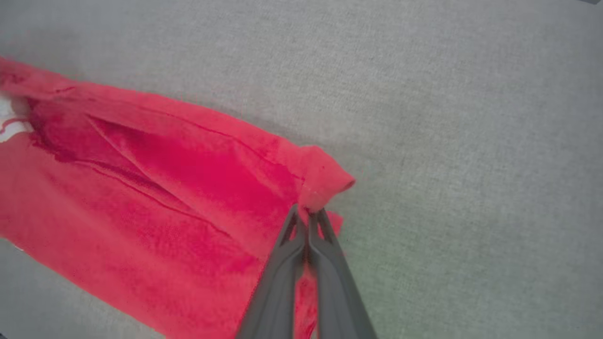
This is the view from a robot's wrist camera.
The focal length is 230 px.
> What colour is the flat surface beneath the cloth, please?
Grey
> For the surface at (x=45, y=181) and the surface at (x=523, y=215), whose distance to the camera is larger?
surface at (x=45, y=181)
> Guess how far the garment at (x=165, y=202) is from the lens. In centimeters, please. Roughly is fine.
17
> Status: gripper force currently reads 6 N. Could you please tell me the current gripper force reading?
The gripper force currently reads 6 N.
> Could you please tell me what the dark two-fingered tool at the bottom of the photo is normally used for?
It is normally used for gripping and holding objects.
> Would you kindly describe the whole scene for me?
A piece of red fabric that looks like a garment lies folded and rumpled on a plain grey surface. Two dark gripper fingers reach in from the bottom edge and meet at the fabric. A bit of something white shows at the left edge.
